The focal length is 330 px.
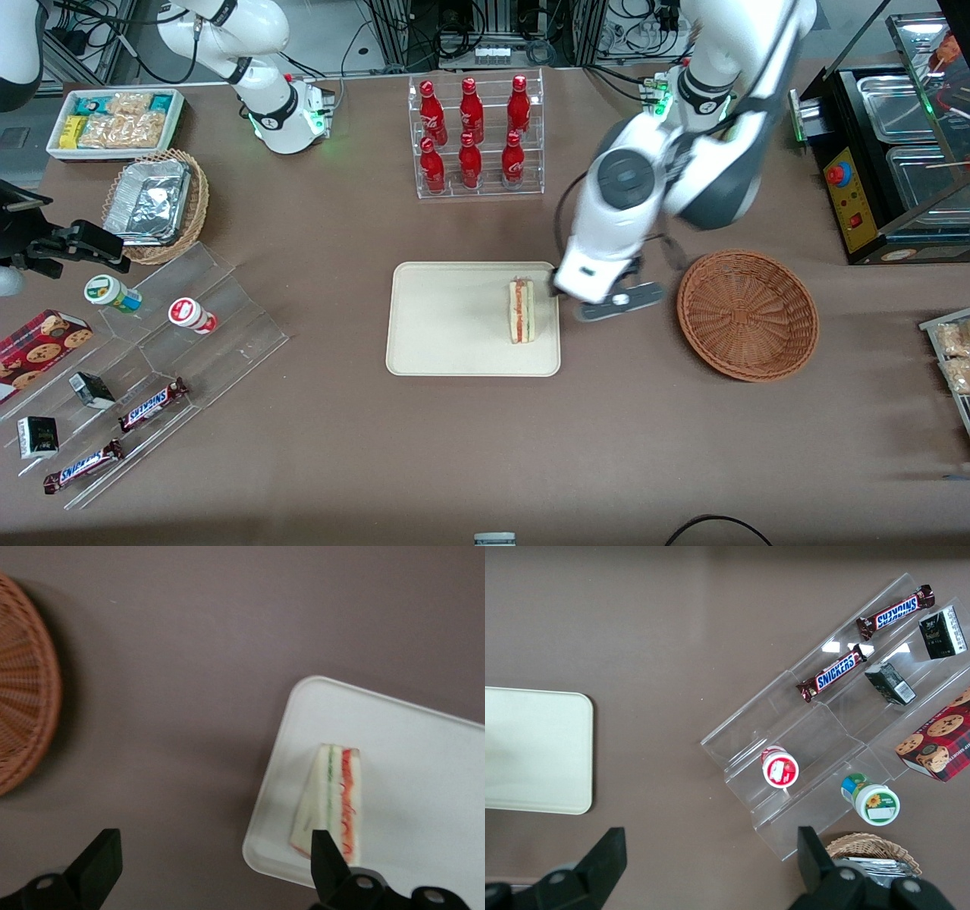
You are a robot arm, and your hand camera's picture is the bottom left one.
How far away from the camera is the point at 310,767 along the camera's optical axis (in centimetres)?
41.1

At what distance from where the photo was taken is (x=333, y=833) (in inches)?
13.18

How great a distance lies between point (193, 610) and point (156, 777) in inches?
8.47

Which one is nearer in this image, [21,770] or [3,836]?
[21,770]

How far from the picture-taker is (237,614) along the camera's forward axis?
39.1cm

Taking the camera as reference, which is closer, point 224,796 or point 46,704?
point 46,704

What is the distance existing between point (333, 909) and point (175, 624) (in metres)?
0.371

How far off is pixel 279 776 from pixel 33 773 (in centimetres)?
32.6

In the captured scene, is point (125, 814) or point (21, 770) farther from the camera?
point (125, 814)

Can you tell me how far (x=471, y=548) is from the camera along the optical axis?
37.0 centimetres

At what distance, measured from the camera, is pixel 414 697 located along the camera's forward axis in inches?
15.58

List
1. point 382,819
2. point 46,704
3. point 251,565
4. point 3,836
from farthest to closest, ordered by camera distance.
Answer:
1. point 3,836
2. point 382,819
3. point 251,565
4. point 46,704

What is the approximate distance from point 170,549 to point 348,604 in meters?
0.221

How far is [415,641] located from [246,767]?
0.844ft

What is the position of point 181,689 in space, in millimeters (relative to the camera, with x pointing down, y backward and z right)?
(-48, -407, -76)

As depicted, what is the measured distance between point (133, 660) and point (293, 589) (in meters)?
0.214

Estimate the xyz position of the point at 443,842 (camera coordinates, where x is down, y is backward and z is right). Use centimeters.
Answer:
(14.8, -41.5, 26.0)

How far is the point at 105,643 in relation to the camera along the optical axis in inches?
15.81

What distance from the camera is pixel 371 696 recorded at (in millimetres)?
395

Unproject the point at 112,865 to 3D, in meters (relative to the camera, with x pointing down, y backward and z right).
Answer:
(0.060, -0.139, -0.056)

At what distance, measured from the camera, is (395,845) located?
0.419 m

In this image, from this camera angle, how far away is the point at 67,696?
41.2 cm

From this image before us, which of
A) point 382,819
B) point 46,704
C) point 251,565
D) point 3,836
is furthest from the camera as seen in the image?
point 3,836
